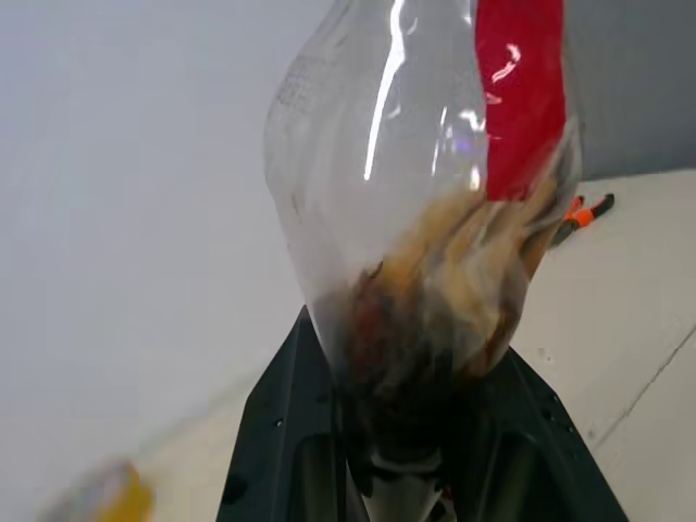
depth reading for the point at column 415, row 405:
0.06 m.
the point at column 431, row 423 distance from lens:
0.06 m.
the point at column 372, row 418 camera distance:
0.06 m.
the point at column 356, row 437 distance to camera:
0.07 m.
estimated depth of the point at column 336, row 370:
0.07 m.
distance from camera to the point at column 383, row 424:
0.06 m.
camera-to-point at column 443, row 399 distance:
0.06 m.
